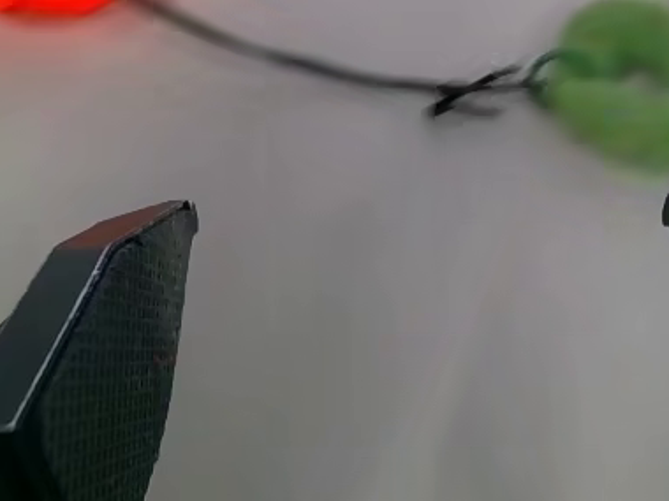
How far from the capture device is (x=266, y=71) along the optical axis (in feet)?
0.855

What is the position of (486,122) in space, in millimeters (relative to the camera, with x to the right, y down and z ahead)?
(53, -45, 239)

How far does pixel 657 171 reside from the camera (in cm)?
22.0

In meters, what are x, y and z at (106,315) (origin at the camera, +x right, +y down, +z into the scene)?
(-0.023, 0.006, 0.072)

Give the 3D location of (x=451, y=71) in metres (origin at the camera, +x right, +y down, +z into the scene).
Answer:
(0.044, -0.067, 0.255)

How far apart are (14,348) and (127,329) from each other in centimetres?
1.3

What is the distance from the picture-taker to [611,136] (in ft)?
0.748

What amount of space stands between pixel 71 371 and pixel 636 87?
0.226 m

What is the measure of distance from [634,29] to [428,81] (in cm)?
7.8

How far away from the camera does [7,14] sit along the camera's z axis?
11.12 inches

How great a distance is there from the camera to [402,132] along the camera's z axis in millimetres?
238

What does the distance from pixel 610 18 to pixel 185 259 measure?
212mm

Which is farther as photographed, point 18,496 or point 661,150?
point 661,150

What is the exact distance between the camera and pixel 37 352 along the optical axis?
2.55 inches

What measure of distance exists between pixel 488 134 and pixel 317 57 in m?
0.074

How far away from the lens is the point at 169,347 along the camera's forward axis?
93 millimetres

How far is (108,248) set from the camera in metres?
0.076

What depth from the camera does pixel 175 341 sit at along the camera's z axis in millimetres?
95
